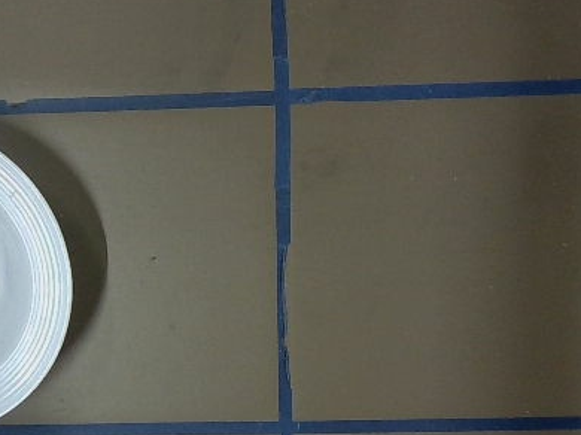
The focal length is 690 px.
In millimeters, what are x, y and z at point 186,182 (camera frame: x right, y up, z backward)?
(-73, 25, -479)

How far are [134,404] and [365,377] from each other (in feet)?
0.560

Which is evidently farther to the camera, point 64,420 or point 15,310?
point 64,420

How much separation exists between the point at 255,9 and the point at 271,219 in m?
0.143

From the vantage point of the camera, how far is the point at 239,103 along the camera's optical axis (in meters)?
0.473

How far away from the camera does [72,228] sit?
1.576 feet

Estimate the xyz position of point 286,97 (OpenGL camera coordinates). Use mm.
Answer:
(-3, 82, -473)

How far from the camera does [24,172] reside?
473 mm

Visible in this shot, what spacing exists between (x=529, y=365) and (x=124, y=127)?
33.4 cm

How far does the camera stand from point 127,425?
1.648ft

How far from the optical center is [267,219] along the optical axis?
0.485 meters

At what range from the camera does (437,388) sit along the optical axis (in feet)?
1.663

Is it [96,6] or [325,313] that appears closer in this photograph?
[96,6]

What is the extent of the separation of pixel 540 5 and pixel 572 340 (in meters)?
0.234

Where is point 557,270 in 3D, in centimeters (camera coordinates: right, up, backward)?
(18.7, -3.7, -49.7)

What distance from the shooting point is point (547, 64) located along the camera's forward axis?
477 millimetres

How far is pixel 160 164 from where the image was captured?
0.476 meters

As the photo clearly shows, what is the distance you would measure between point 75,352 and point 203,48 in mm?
237

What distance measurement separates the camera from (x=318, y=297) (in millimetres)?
494

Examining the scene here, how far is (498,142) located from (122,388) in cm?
31.9
